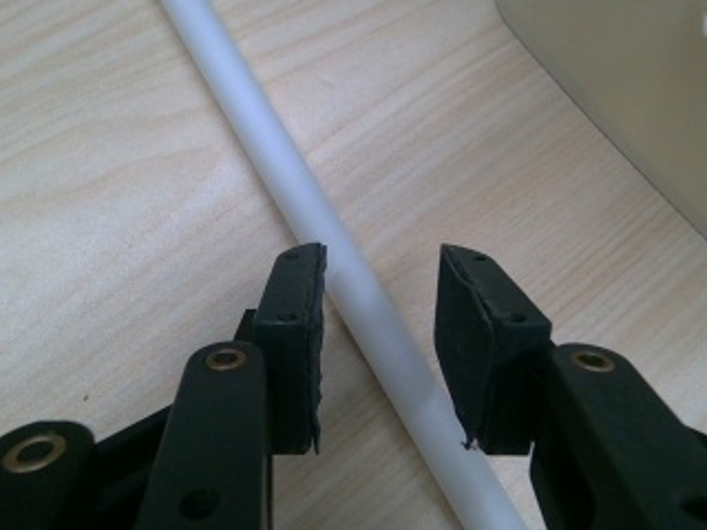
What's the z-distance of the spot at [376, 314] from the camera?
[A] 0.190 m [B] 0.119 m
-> B
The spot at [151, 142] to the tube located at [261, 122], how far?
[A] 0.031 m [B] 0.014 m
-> A
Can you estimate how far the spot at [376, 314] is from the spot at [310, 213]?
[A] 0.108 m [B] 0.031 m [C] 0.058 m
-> B
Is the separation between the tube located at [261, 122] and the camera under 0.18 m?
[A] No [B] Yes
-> B
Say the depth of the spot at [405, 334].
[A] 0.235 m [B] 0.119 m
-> B
